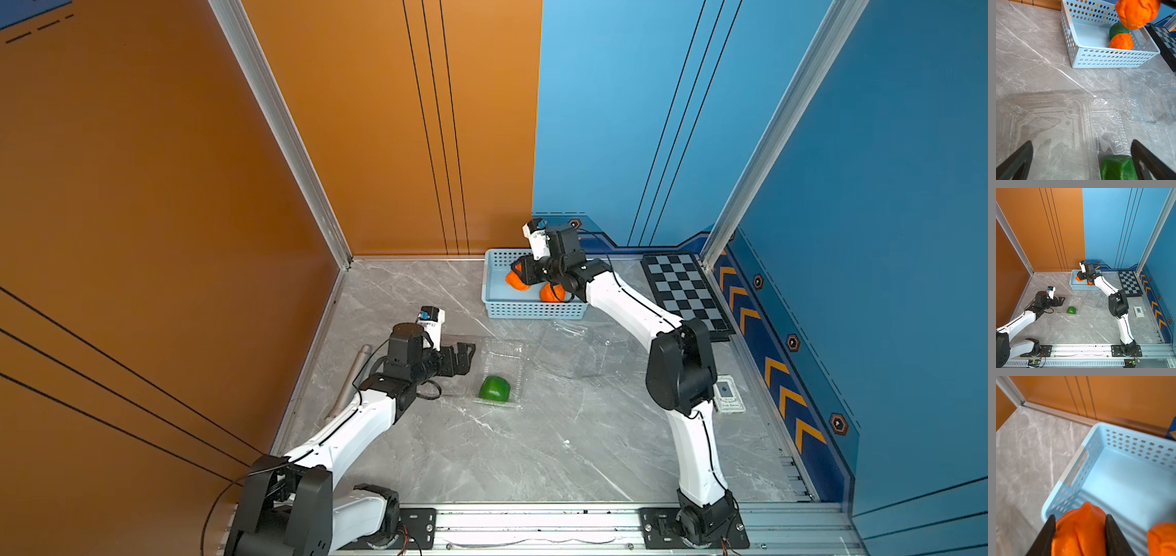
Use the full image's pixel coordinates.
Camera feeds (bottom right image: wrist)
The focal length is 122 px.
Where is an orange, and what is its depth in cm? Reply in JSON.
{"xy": [1078, 536], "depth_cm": 7.8}
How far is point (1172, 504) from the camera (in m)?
0.231
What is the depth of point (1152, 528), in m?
0.188
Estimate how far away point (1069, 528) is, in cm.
8.3
